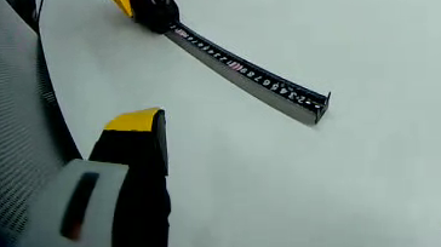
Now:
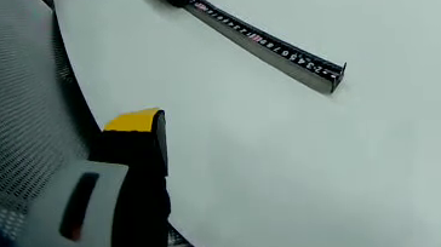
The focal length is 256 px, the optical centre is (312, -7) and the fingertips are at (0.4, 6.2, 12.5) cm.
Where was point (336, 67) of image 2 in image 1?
[320, 97]
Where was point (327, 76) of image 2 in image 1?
[310, 106]
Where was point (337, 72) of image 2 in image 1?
[321, 102]
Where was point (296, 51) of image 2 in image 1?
[278, 80]
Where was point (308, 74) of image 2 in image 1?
[290, 104]
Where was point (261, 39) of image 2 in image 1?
[241, 67]
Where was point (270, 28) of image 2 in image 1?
[250, 57]
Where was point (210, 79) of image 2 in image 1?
[189, 110]
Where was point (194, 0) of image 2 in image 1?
[174, 26]
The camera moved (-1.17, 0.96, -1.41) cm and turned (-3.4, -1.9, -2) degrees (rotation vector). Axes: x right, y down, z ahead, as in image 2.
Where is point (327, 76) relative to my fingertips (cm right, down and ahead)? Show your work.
Match in image 1: (310, 106)
Lens distortion: too large to triangulate
Estimated depth: about 22.7 cm
Right of the camera: about 1.4 cm
Down from the camera: about 7.7 cm
From the fingertips = (right, down, depth) - fingertips = (1.4, 7.7, 22.7) - (0.4, 6.2, 12.5) = (1.0, 1.5, 10.2) cm
Would closing now pinch that exact spot? no
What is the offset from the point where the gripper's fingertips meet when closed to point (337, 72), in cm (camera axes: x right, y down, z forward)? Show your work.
Match in image 1: (321, 102)
Lens distortion: too large to triangulate
Estimated depth: about 23.1 cm
Right of the camera: about 2.4 cm
Down from the camera: about 7.4 cm
From the fingertips = (right, down, depth) - fingertips = (2.4, 7.4, 23.1) - (0.4, 6.2, 12.5) = (2.0, 1.2, 10.6) cm
Would closing now pinch that exact spot? no
